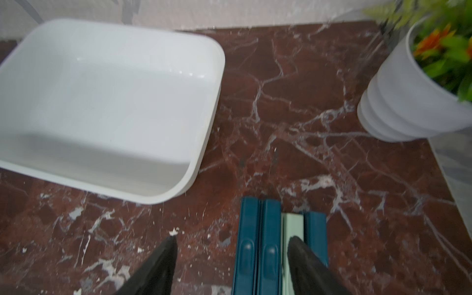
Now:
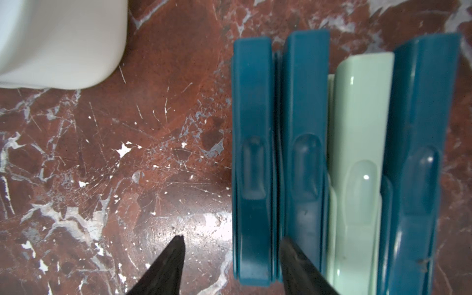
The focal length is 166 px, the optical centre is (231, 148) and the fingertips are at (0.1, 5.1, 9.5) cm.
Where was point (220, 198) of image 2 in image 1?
[223, 276]
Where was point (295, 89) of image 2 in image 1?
[267, 222]
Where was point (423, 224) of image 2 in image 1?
out of view
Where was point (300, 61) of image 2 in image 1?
[268, 212]
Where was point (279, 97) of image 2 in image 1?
[261, 223]
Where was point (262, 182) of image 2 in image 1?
[249, 266]
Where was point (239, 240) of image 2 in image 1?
out of view
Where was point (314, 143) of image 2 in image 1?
[275, 249]
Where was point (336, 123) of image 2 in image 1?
[284, 241]
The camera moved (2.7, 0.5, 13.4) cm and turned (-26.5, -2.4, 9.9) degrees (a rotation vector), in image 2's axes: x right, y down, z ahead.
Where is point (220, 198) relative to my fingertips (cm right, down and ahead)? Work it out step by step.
Same point in image 1: (223, 276)
Lens distortion: small
Corrected for the turn = (223, 276) rotated by (26.5, 2.4, -9.9) degrees = (243, 180)
Shift in x = 243 − 220 = 23 px
Pixels from centre = 243 − 231 = 12 px
Depth = (focal length × move right − pixels from centre × move ahead) / shift = (166 × 2.7 − 12 × 13.4) / 23 = (448.2 − 160.8) / 23 = 287.4 / 23 = 12.5 cm
Right of the camera ≈ -0.8 cm
Down from the camera ≈ 3.6 cm
From the fingertips = (right, down, depth) − fingertips = (-0.8, 3.6, 12.5) − (0.1, 5.1, 9.5) = (-0.9, -1.5, 3.0) cm
Would the fingertips close on that exact spot? no
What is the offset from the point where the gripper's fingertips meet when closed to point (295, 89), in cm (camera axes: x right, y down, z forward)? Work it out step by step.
Same point in image 1: (267, 222)
Lens distortion: small, but non-square pixels can throw off triangulation
Depth by eye ≈ 8.6 cm
Right of the camera ≈ 3.3 cm
Down from the camera ≈ -2.8 cm
From the fingertips = (right, down, depth) − fingertips = (3.3, -2.8, 8.6) − (0.1, 5.1, 9.5) = (3.2, -7.9, -0.9) cm
Would the fingertips close on that exact spot? no
